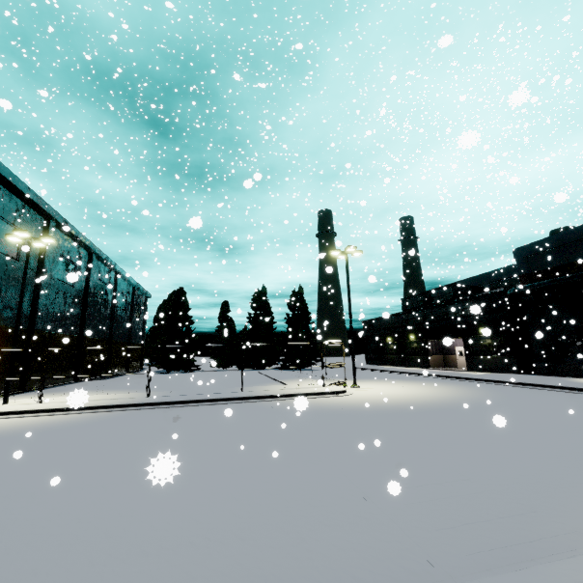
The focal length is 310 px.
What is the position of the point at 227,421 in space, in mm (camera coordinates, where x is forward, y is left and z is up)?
(12537, 2568, -5227)

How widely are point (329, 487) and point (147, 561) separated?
332 centimetres

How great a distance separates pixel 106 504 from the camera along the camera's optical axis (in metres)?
5.76

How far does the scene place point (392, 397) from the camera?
17.5 meters

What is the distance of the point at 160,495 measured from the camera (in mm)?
6035

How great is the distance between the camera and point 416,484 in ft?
20.2

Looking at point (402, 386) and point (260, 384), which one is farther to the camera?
point (260, 384)

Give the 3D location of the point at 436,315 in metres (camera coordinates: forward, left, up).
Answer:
(37.66, -17.80, -2.92)

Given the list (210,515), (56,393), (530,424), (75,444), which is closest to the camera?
(210,515)

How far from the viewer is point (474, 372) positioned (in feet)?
104

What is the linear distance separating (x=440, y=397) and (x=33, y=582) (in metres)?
17.4

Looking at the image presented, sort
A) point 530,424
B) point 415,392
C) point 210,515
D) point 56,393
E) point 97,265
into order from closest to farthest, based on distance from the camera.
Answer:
point 210,515, point 530,424, point 415,392, point 56,393, point 97,265

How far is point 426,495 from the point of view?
568 centimetres

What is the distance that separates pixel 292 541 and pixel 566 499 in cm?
482

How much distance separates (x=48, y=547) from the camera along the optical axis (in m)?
4.49

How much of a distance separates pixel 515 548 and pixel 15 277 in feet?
107

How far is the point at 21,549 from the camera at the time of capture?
14.7 feet

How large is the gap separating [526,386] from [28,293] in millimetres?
38265

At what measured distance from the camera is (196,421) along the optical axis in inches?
501

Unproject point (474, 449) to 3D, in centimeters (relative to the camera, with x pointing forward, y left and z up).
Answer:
(813, -481, -415)

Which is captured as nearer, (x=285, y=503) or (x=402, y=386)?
(x=285, y=503)

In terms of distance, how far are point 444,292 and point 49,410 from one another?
41249 millimetres

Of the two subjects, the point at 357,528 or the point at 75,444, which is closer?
the point at 357,528
